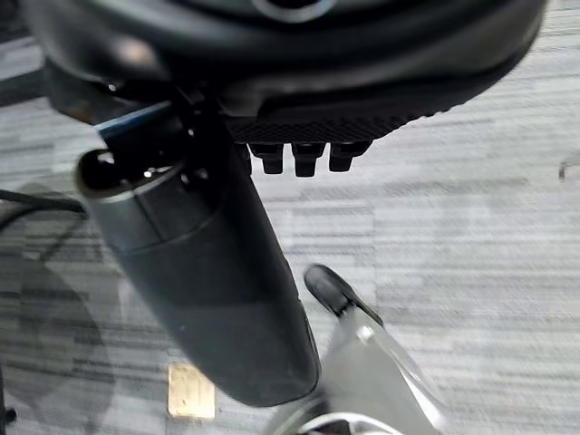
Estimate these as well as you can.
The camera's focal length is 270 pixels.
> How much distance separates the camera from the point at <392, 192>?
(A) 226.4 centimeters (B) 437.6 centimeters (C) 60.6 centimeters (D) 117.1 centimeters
(C) 60.6 centimeters
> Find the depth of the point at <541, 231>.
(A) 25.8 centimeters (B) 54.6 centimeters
(B) 54.6 centimeters
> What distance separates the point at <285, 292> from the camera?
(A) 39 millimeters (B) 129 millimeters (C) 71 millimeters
(C) 71 millimeters
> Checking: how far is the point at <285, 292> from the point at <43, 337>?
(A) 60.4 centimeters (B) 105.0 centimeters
(B) 105.0 centimeters
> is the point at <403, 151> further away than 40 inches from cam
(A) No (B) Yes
(A) No
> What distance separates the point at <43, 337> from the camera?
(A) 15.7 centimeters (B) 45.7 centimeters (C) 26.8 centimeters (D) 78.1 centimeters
(D) 78.1 centimeters
